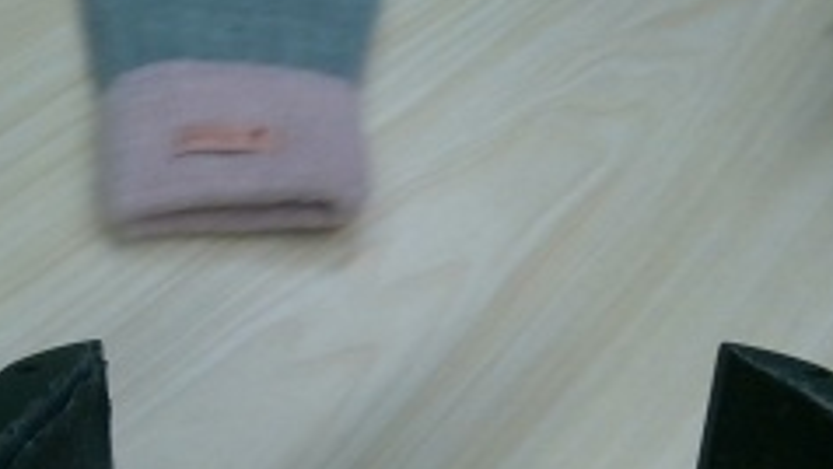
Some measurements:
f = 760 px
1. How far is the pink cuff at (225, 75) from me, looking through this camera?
237 mm.
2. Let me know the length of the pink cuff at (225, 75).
78 mm.
